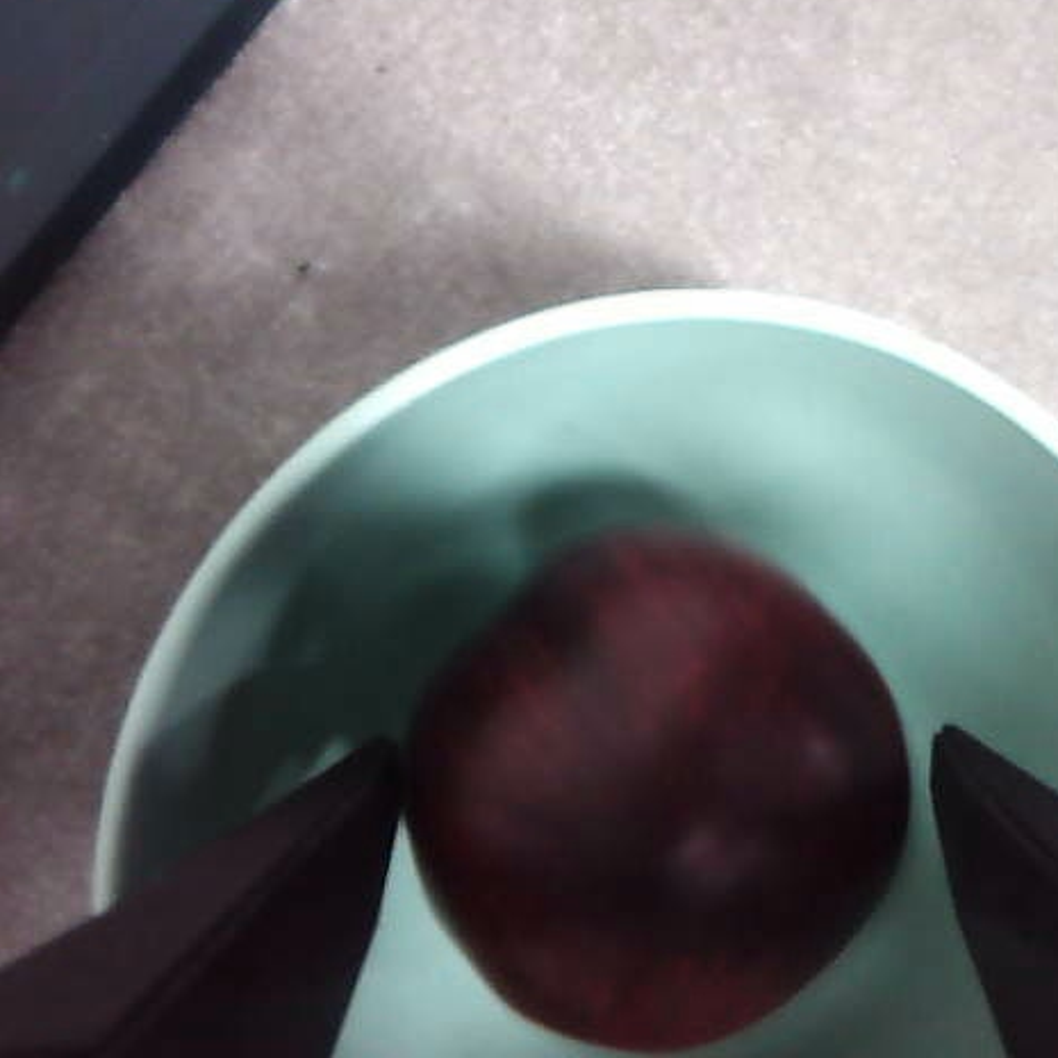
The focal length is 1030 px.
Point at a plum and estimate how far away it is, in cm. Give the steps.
Position in the image: (667, 797)
Endpoints: (481, 971), (832, 620)
Size in pixels = sqrt((832 - 481)^2 + (971 - 620)^2) = 496 px
Physical size: about 5.1 cm
Depth = focal length * physical size / size in pixels = 1030 * 5.1 / 496 = 10.6 cm
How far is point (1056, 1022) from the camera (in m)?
0.092
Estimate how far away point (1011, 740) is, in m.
0.144
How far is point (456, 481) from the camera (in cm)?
12.9
